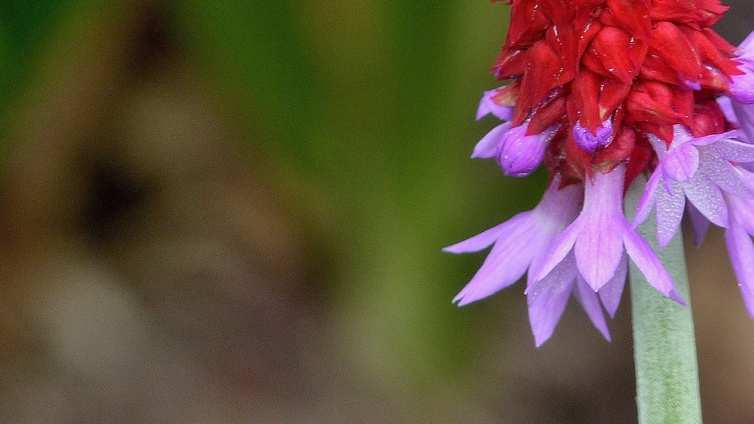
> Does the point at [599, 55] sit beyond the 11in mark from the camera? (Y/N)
N
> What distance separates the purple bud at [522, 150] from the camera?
Approx. 13.9cm
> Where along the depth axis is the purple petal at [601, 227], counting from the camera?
Approx. 13.4cm
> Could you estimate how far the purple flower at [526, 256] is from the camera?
Approx. 14.2cm
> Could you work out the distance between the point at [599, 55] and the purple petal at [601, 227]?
Approx. 1.6cm
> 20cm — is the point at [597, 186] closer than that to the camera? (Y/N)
Y
